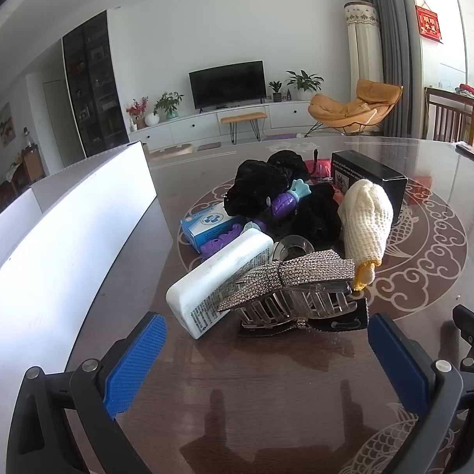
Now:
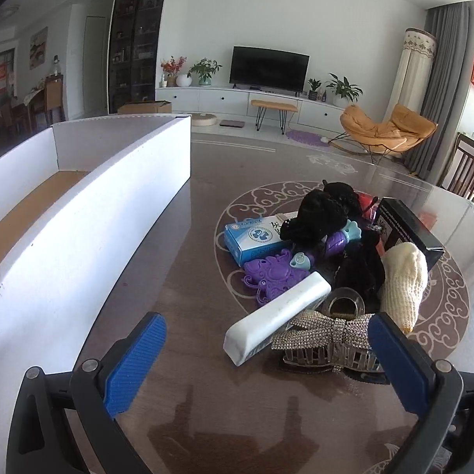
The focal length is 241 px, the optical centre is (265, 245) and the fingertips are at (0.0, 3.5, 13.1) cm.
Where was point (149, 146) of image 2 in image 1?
[102, 173]
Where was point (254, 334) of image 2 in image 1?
[186, 294]
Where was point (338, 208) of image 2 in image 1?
[271, 169]
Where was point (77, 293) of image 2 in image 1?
[57, 307]
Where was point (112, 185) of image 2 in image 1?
[73, 210]
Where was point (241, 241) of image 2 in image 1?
[193, 228]
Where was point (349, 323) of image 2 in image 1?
[285, 263]
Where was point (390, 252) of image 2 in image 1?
[345, 196]
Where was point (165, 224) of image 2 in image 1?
[139, 240]
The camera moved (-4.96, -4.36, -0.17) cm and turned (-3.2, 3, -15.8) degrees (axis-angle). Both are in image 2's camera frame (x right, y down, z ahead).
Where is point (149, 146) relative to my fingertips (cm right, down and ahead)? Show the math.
In image 1: (102, 173)
Lens distortion: too large to triangulate
Estimated depth ≈ 20.6 cm
Right of the camera ≈ -11.6 cm
Down from the camera ≈ -10.0 cm
Offset = (right, down, depth) - fingertips = (-11.6, -10.0, 20.6) - (0.0, 3.5, 13.1) = (-11.6, -13.5, 7.5) cm
Between the fingers? no
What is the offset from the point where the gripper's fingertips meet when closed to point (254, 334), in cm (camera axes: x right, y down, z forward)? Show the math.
In image 1: (186, 294)
Lens distortion: small
Corrected for the turn = (186, 294) rotated by (3.2, -3, 15.8) degrees = (164, 256)
Shift in x = 164 - 254 = -90 px
Pixels from centre = 164 - 265 = -101 px
Depth = (focal length · move right - pixels from centre · move ahead) / shift = (241 · (-4.96) - (-101) · (-0.17)) / (-90) = (-1195.36 - 17.17) / (-90) = -1212.53 / (-90) = 13.5 cm
Right of the camera ≈ -0.6 cm
Down from the camera ≈ 5.2 cm
Offset = (right, down, depth) - fingertips = (-0.6, 5.2, 13.5) - (0.0, 3.5, 13.1) = (-0.6, 1.7, 0.4) cm
Between the fingers? no
